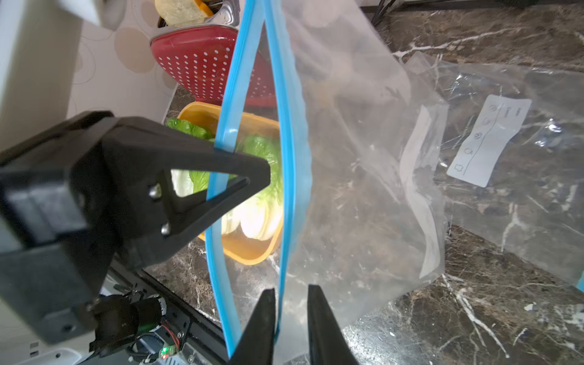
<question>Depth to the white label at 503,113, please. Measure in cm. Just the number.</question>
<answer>32.7</answer>
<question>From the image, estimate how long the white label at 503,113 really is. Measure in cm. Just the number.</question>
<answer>14.5</answer>
